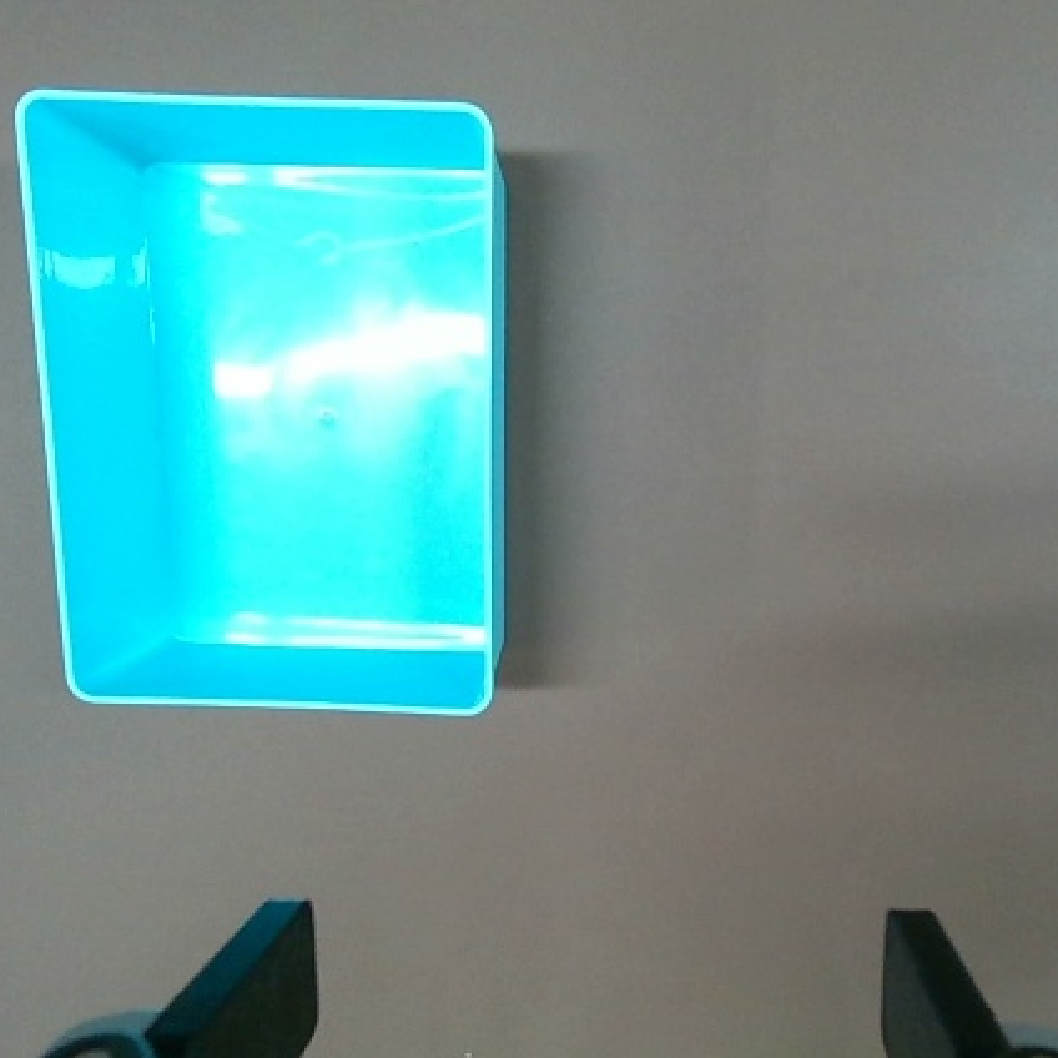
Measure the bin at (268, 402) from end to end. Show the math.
Physical size ≈ 32.4 cm
Opposite edges: (257, 703), (261, 97)
Size in pixels = sqrt((261 - 257)^2 + (703 - 97)^2) = 606 px
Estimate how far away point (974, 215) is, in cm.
58.6
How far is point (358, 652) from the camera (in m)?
0.633
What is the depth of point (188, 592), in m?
0.632
